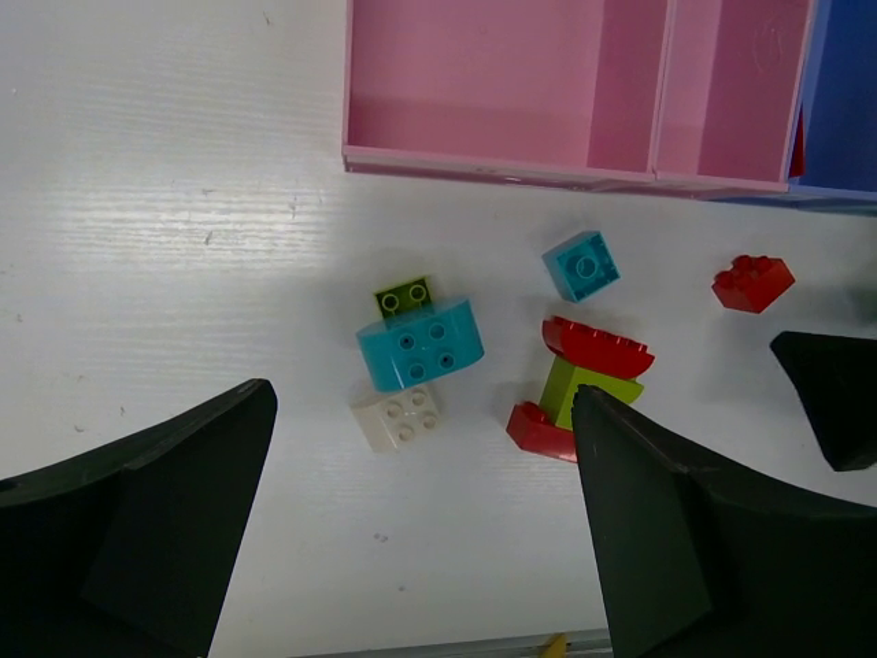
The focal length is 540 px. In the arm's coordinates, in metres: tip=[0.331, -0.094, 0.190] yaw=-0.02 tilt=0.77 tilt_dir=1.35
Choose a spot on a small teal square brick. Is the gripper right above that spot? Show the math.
Small teal square brick: at (583, 267)
Where the gripper would land: (382, 335)
Gap right in the image ≈ 0.125 m
Gap up in the image ≈ 0.034 m
Image right, in the arm's axes = (cos(yaw), sin(yaw)) = (cos(-0.02), sin(-0.02)) = (1.000, -0.020)
Image up, in the arm's axes = (-sin(yaw), cos(yaw)) = (0.020, 1.000)
Move = gap right * image right + gap up * image up = 0.125 * (1.000, -0.020) + 0.034 * (0.020, 1.000) = (0.126, 0.032) m
New position = tip + move = (0.331, -0.094) + (0.126, 0.032) = (0.457, -0.062) m
Length of the move = sqrt(0.126^2 + 0.032^2) = 0.130 m
Lined up (within 0.02 m)? 0.130 >= 0.02, so no
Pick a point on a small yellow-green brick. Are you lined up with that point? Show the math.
Small yellow-green brick: at (565, 380)
Where the gripper would land: (382, 335)
Gap right in the image ≈ 0.112 m
Gap up in the image ≈ -0.034 m
Image right, in the arm's axes = (cos(yaw), sin(yaw)) = (cos(-0.02), sin(-0.02)) = (1.000, -0.020)
Image up, in the arm's axes = (-sin(yaw), cos(yaw)) = (0.020, 1.000)
Move = gap right * image right + gap up * image up = 0.112 * (1.000, -0.020) + (-0.034) * (0.020, 1.000) = (0.111, -0.036) m
New position = tip + move = (0.331, -0.094) + (0.111, -0.036) = (0.442, -0.130) m
Length of the move = sqrt(0.111^2 + (-0.036)^2) = 0.117 m
Lined up (within 0.02 m)? 0.117 >= 0.02, so no
